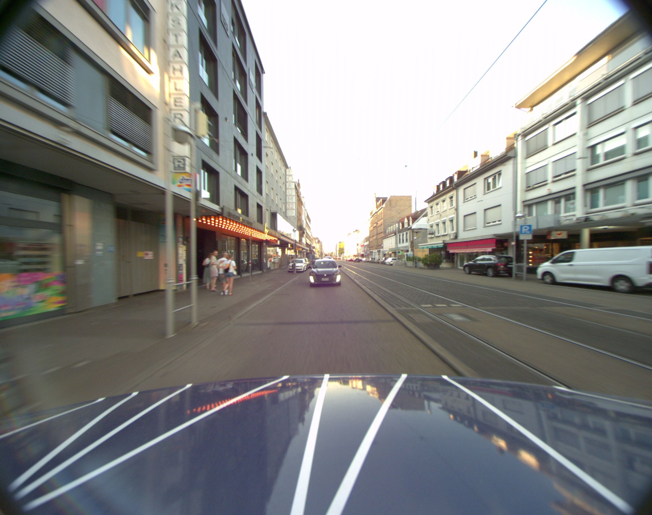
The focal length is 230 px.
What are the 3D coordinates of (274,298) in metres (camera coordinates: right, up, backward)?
(-2.27, -1.65, -9.83)

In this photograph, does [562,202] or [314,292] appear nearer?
[314,292]

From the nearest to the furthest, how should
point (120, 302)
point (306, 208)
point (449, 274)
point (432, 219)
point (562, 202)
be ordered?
1. point (120, 302)
2. point (562, 202)
3. point (449, 274)
4. point (432, 219)
5. point (306, 208)

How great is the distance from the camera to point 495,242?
2036 cm

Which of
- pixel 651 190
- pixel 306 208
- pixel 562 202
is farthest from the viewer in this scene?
pixel 306 208

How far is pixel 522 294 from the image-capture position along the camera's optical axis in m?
9.35

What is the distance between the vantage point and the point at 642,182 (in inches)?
557

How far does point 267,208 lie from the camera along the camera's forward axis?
978 inches

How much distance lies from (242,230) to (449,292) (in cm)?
1228

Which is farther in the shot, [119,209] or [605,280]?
[605,280]

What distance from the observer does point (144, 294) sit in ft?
30.2

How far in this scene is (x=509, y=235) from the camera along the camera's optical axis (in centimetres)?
1914

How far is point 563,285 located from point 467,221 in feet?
51.0

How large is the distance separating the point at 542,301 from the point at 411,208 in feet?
210

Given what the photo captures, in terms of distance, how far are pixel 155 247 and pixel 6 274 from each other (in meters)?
5.03

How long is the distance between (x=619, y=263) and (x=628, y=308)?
13.1 feet

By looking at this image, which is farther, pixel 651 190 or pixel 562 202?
pixel 562 202

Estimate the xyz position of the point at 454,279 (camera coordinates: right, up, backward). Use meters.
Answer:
(8.91, -1.39, -16.04)

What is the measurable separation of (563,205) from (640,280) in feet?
32.7

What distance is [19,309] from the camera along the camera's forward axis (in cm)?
492

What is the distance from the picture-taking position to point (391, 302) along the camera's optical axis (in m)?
7.85

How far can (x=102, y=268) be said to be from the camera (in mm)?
6755

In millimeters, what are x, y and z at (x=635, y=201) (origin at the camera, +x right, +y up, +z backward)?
(16874, 3186, -12550)
